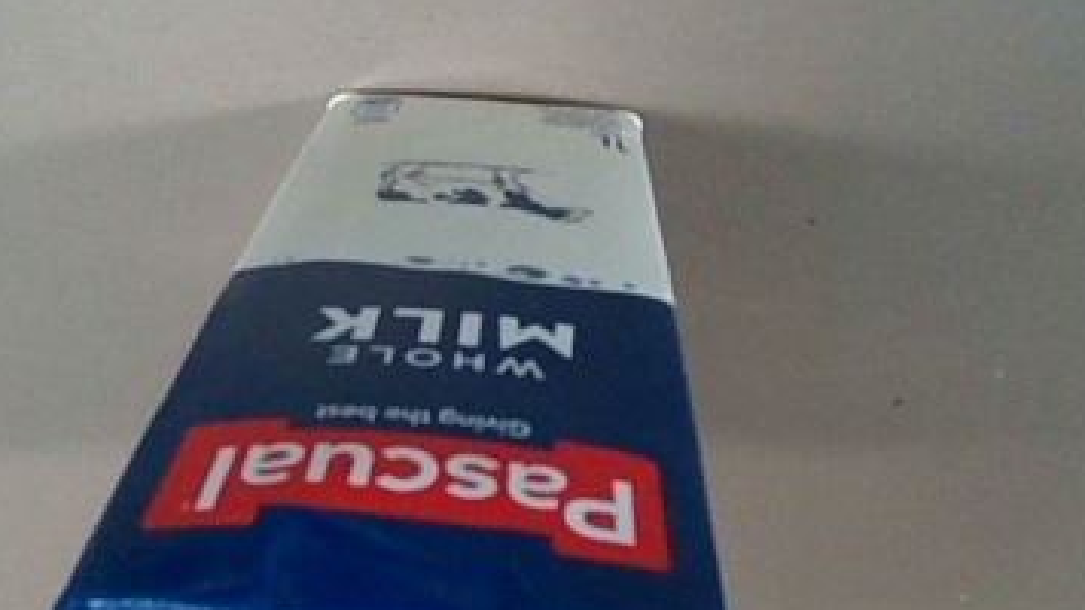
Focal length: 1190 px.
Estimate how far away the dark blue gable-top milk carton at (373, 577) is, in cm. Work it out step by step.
Actual size ≈ 6.6 cm
Opposite edges: (74, 577), (717, 577)
Size in the image = 717 − 74 = 643 px
Depth = focal length × actual size / size in the image = 1190 × 6.6 / 643 = 12.2 cm
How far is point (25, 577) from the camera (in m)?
0.354
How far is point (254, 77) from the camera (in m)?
0.284
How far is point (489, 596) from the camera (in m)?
0.114
